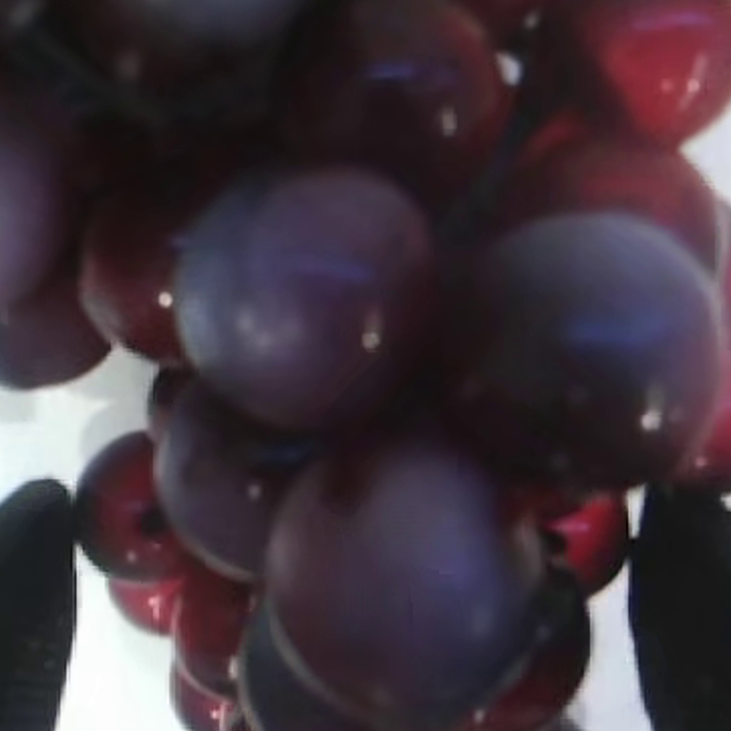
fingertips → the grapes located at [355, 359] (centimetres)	6
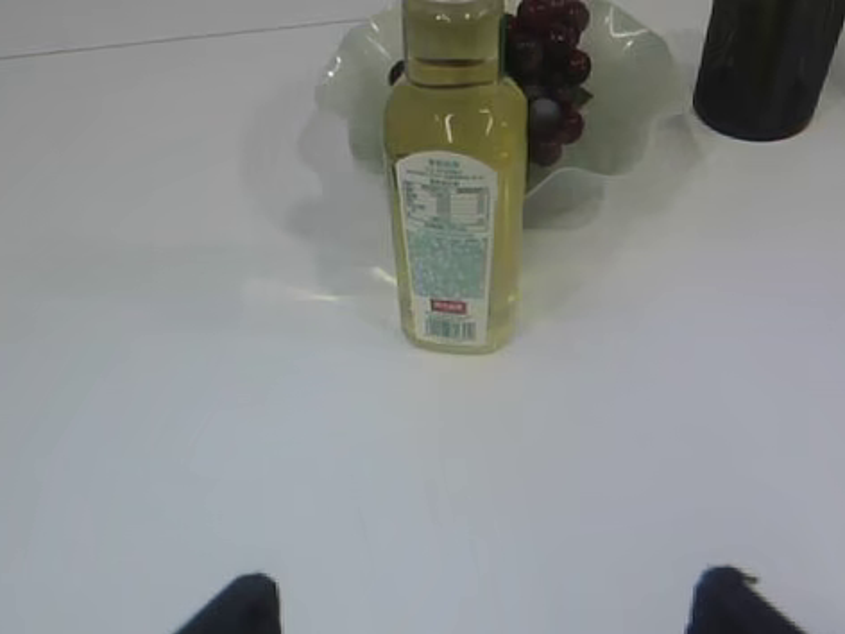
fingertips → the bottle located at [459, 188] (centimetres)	29
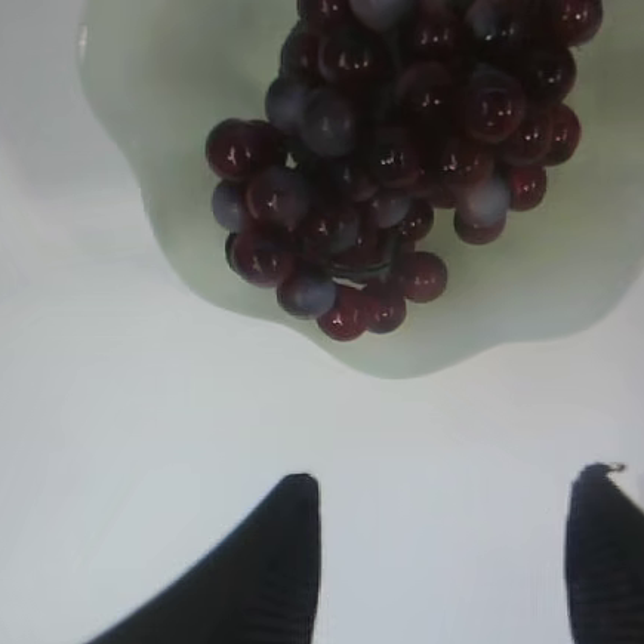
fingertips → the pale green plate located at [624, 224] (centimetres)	18
